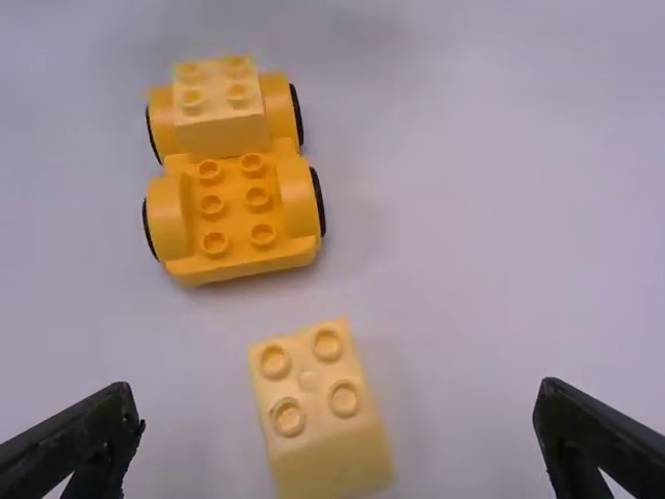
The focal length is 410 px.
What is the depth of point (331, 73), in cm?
21.5
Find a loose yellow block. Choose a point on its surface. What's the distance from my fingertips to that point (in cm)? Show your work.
Where the fingertips would meet: at (336, 403), depth ≈ 9.5 cm
Loose yellow block: at (325, 441), depth ≈ 10.9 cm
Forward = object depth - fingertip depth = 10.9 - 9.5 = 1.4 cm
Right of the fingertips ≈ -0.3 cm
Down from the fingertips ≈ 1.5 cm
Total distance = √(forward² + right² + down²) = √(1.4² + (-0.3)² + 1.5²) = 2.1 cm
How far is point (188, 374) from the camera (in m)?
0.14
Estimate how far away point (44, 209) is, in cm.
16.9
